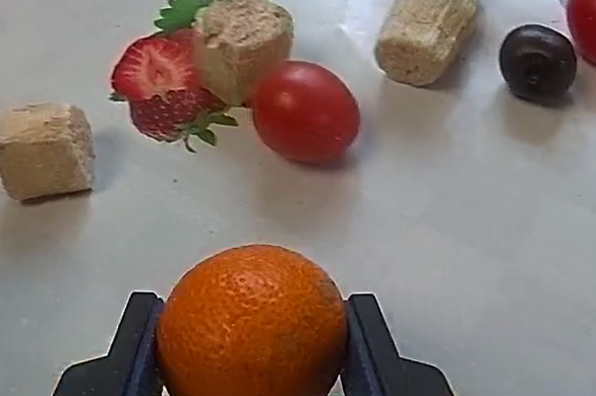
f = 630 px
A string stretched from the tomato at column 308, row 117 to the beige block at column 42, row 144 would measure 8.6 centimeters.
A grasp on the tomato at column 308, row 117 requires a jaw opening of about 3.4 centimeters.
